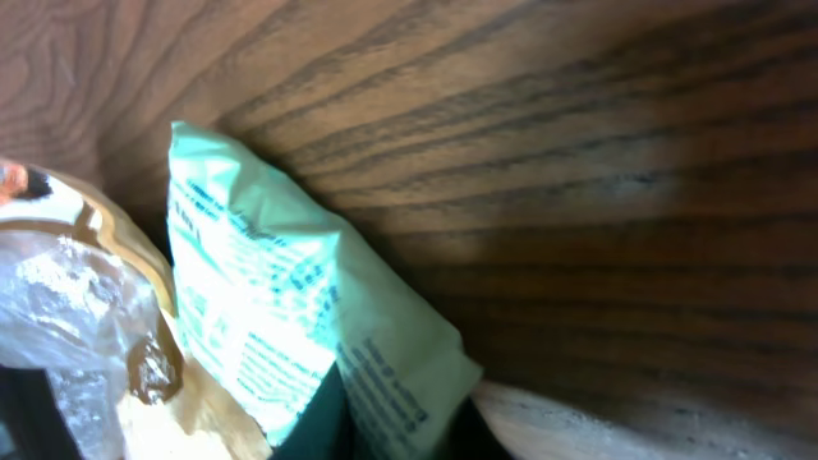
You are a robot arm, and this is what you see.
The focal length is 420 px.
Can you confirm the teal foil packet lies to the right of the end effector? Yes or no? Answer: no
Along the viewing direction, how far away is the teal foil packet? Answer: 92 mm
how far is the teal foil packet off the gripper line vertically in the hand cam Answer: up by 18 mm
